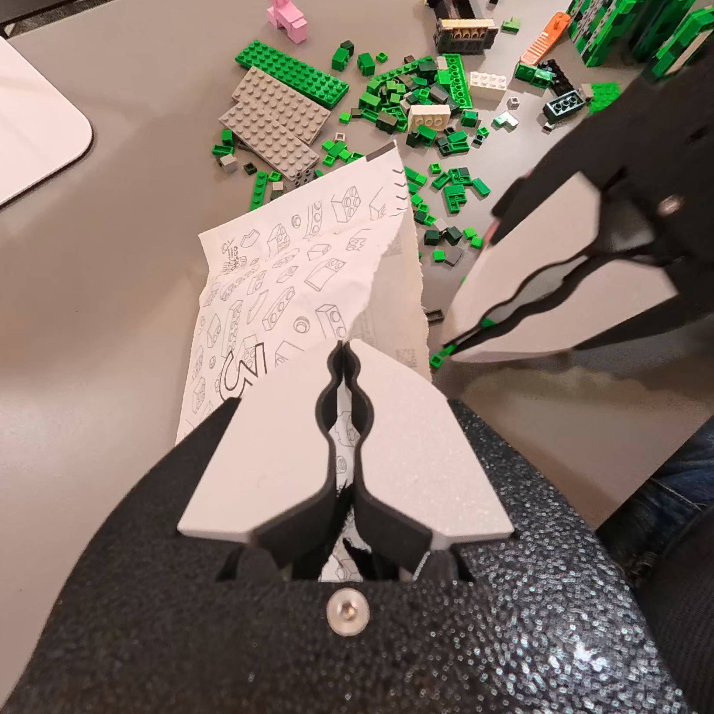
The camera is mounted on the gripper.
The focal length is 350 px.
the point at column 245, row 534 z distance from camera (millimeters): 61
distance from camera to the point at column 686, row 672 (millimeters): 213
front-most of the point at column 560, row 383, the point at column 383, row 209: point at column 383, row 209
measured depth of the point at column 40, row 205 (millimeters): 255
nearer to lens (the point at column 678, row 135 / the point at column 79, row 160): point at column 678, row 135
